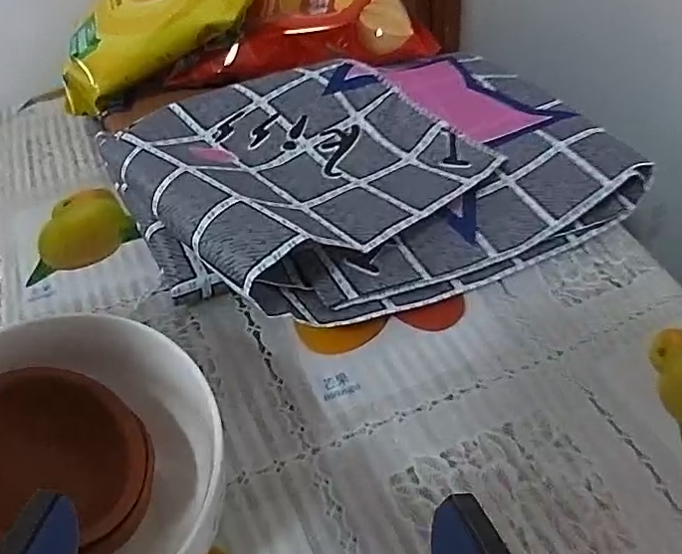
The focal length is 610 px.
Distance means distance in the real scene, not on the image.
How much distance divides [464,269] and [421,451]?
9.4cm

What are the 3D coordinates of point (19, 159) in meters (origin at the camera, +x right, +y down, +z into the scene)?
(-0.235, -0.093, 0.407)

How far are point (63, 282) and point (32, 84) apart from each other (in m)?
0.292

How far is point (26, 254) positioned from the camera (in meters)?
0.326

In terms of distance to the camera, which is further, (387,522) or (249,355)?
(249,355)

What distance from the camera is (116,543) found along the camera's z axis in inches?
6.85

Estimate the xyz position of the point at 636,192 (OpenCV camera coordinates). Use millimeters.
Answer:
(166, -50, 314)

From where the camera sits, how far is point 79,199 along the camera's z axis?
1.152 ft

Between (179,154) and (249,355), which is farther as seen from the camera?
(179,154)

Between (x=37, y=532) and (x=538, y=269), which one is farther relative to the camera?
(x=538, y=269)

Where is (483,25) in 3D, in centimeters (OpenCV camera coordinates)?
(15.1, -25.9, 58.3)

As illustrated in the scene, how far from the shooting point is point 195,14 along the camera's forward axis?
0.386 metres

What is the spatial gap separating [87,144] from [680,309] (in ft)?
1.310

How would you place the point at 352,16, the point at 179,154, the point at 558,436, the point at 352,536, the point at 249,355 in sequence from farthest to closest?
1. the point at 352,16
2. the point at 179,154
3. the point at 249,355
4. the point at 558,436
5. the point at 352,536

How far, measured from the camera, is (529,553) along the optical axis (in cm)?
20.4

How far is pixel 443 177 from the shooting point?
0.320 meters

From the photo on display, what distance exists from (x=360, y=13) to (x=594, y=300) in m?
0.254

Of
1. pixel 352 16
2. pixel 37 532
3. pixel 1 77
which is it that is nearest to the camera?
pixel 37 532

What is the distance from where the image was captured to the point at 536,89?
1.249ft

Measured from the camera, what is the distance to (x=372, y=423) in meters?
0.248

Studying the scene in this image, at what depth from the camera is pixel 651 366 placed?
0.261m

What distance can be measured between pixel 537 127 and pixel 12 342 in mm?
303

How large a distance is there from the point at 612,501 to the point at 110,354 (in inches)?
8.03
